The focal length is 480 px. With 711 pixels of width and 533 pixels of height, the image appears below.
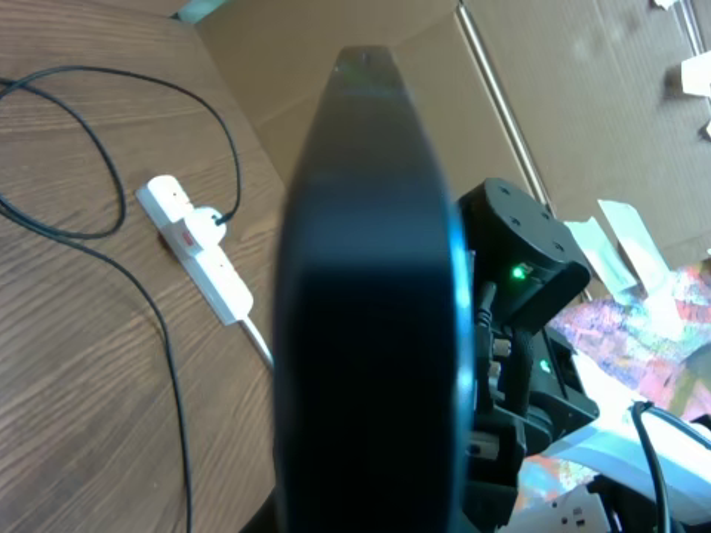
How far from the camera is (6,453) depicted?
0.36 metres

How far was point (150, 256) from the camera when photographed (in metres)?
0.57

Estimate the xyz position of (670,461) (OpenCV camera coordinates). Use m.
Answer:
(0.224, 0.138, 0.332)

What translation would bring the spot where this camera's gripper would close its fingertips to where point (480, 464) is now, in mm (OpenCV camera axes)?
(49, 47, 99)

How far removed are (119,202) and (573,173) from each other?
74.1 centimetres

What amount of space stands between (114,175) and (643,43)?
0.82 meters

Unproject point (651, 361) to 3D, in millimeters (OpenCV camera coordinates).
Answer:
(608, 196, 965)

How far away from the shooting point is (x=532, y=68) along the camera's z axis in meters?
0.81

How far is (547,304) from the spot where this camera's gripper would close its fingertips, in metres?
0.17

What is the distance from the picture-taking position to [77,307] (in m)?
0.46

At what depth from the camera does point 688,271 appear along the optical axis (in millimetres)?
885

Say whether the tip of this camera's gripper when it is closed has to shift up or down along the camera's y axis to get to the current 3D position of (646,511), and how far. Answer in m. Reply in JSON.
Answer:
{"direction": "down", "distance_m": 0.170}

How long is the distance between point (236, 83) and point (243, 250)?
37.6 cm

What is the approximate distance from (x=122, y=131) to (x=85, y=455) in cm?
39.2

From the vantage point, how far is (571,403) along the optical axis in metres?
0.27

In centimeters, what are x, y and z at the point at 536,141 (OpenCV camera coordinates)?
(32.7, -22.5, 85.4)

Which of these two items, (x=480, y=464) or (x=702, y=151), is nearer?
(x=480, y=464)

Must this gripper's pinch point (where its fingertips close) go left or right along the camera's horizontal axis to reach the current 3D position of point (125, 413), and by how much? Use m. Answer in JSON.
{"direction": "left", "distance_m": 0.219}

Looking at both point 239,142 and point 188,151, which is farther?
point 239,142

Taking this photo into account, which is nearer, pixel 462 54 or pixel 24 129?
pixel 24 129

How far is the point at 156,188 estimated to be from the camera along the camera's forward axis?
0.58m

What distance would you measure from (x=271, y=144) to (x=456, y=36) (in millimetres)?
396

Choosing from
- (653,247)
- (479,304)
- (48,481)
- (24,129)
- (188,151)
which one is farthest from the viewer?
(653,247)

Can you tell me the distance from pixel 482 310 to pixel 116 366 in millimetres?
387

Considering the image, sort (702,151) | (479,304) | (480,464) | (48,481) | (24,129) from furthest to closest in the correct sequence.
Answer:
(702,151) → (24,129) → (48,481) → (479,304) → (480,464)

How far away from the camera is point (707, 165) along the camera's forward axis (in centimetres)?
81.3

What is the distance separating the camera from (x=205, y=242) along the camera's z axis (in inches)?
23.06
